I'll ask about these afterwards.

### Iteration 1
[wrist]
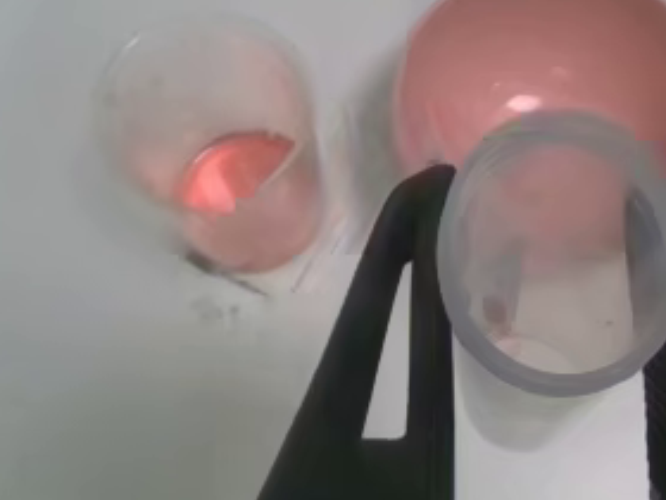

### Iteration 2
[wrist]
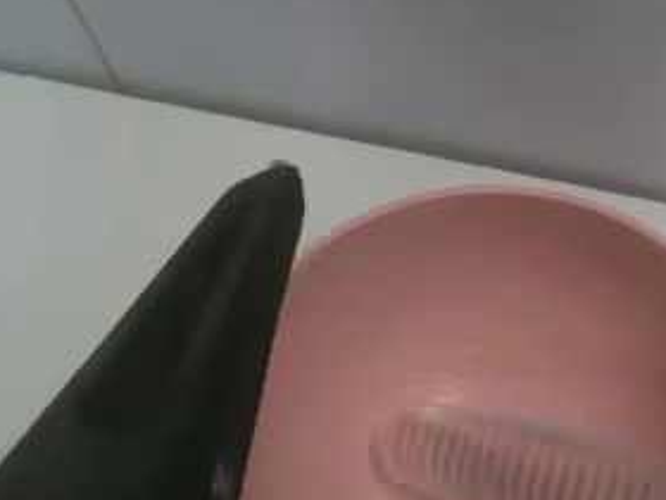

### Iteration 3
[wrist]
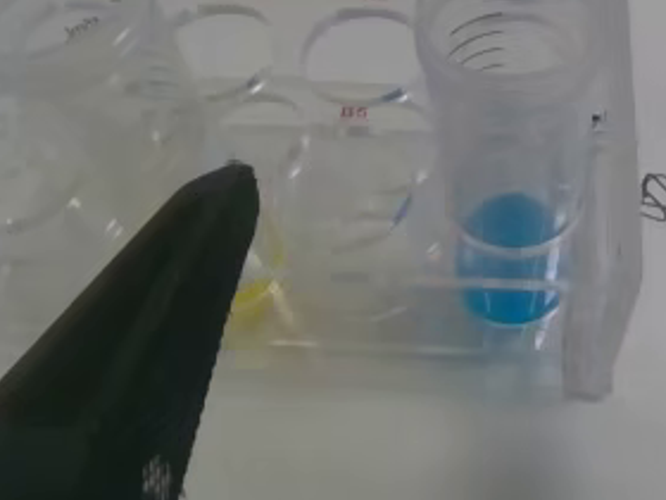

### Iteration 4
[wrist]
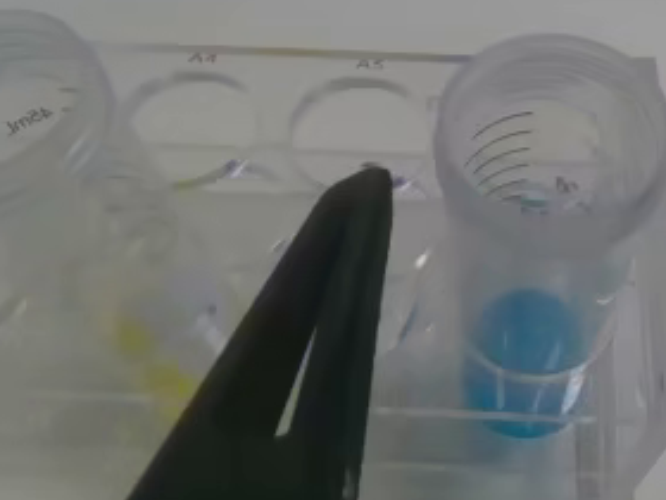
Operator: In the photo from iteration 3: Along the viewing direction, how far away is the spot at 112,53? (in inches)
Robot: 5.5 in
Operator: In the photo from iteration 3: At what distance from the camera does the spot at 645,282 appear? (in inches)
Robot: 8.6 in
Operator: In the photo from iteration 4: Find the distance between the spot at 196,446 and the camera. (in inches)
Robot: 3.5 in
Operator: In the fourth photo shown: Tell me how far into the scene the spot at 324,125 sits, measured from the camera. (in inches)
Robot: 10.1 in
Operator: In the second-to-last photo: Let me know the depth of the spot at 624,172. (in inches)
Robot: 9.3 in
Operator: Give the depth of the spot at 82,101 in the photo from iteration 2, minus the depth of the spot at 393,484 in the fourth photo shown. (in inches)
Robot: 7.4 in
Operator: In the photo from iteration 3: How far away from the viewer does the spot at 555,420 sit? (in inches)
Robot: 8.0 in
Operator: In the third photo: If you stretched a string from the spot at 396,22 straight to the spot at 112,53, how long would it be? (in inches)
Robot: 6.5 in
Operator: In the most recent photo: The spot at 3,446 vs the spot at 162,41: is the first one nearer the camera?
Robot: yes
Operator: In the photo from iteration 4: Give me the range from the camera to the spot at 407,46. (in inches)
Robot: 10.6 in
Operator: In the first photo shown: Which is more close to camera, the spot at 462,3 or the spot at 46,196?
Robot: the spot at 462,3
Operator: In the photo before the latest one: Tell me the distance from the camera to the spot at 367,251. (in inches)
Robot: 7.8 in
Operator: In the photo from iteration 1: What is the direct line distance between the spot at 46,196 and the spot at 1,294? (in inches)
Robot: 2.0 in
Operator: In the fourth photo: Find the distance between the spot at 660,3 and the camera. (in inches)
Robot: 10.4 in
